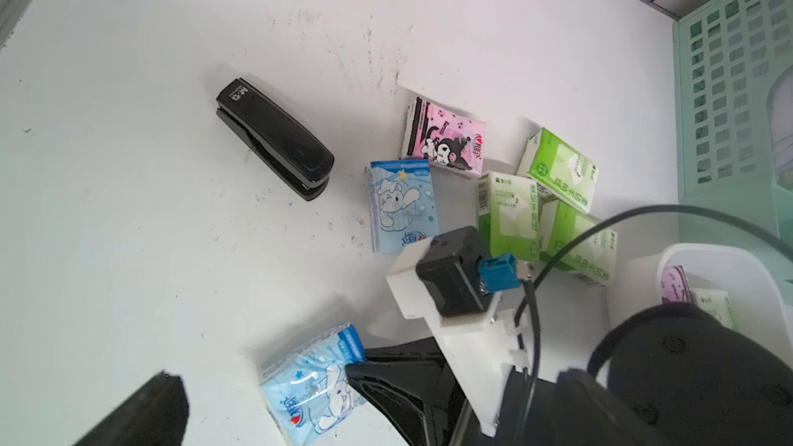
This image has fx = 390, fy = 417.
**If we want the black stapler and the pink pack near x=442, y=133 less likely to touch, which way should the pink pack be nudged sideways in the picture, right or left?**
right

**Suppose the black stapler stays put and the pink pack gets nudged away from it. Seen from the camera, does the pink pack slide left or right?**
right

